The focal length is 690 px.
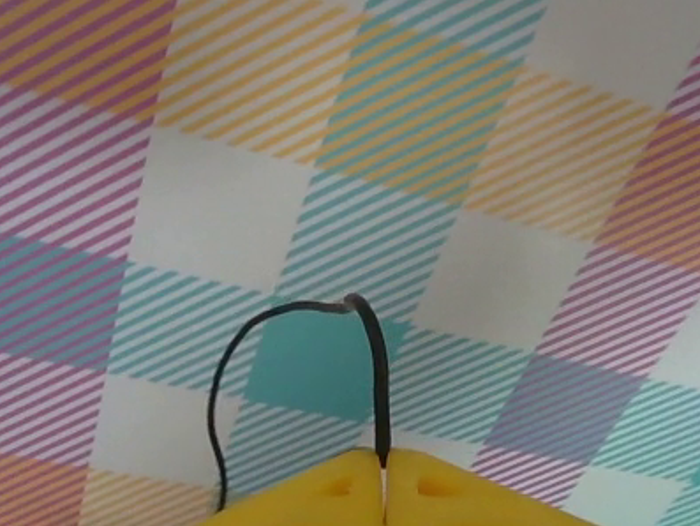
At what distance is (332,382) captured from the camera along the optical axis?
462 millimetres

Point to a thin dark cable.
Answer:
[376, 368]

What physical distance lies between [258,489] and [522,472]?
19.5cm

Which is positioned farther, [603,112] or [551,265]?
[551,265]

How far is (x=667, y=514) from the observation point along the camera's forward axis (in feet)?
1.813

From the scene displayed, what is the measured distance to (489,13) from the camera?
1.112 ft

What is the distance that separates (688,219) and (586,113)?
0.101 metres

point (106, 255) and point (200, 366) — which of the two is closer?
point (106, 255)

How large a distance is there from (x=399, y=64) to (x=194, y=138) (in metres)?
0.115

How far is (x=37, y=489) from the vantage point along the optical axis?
502 millimetres

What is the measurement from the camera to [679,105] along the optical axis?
0.368 m

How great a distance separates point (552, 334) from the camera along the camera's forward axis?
44.9 cm

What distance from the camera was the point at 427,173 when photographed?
1.262 feet

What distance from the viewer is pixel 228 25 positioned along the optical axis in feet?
1.109

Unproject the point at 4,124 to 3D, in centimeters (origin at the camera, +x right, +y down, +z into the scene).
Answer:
(-17.8, -7.2, 36.0)

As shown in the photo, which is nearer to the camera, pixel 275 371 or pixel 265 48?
pixel 265 48

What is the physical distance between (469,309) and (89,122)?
246 mm

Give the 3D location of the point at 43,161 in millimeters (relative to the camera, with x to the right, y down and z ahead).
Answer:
(-163, -54, 372)
